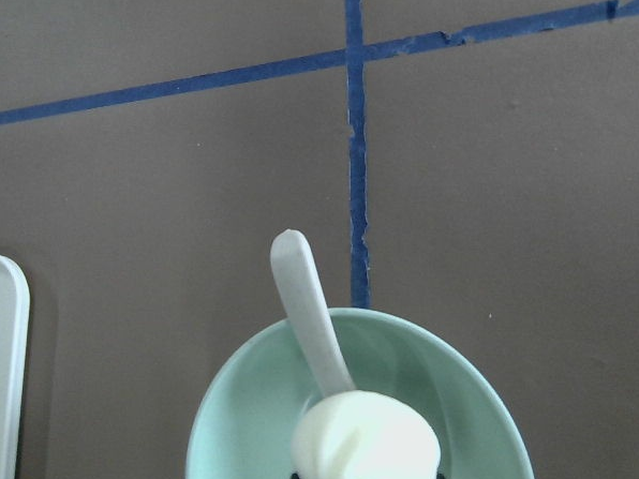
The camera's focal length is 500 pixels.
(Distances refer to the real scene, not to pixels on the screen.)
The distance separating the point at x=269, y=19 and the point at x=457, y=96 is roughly 125 millimetres.
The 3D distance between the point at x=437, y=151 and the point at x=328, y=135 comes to 61 millimetres.
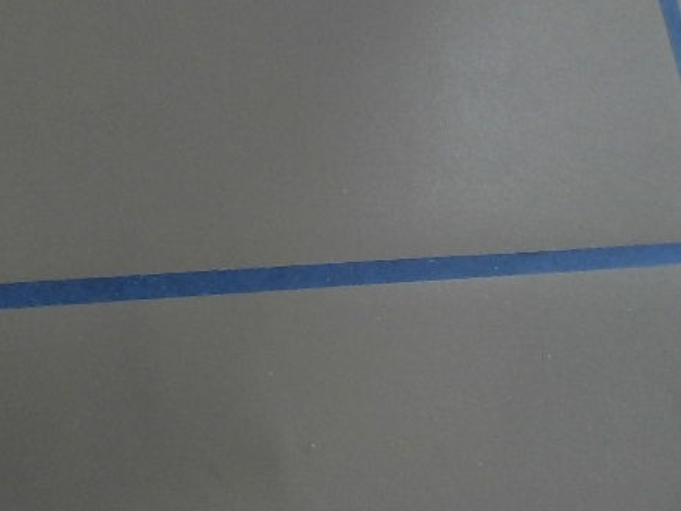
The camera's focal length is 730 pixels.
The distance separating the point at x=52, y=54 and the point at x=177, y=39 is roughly 51 millimetres.
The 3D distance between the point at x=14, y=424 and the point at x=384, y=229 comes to 156 millimetres.
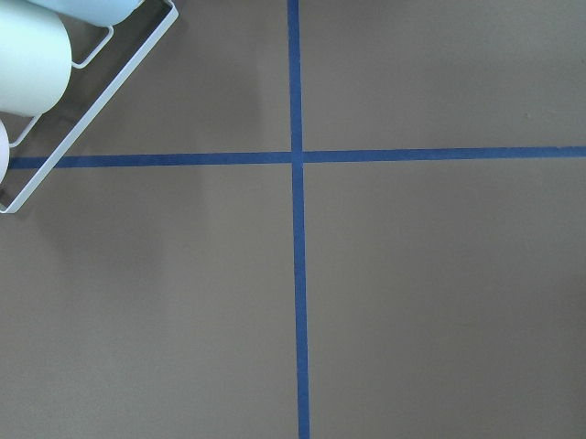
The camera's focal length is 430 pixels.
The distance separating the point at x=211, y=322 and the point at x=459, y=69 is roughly 308 millimetres.
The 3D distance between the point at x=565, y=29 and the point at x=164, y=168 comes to 372 millimetres.
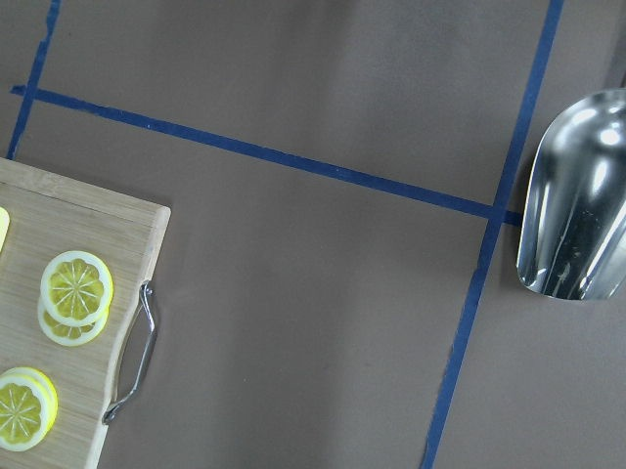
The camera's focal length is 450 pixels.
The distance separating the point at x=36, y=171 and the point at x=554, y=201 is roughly 401 millimetres.
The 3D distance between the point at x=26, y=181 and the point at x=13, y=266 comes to 70 millimetres.
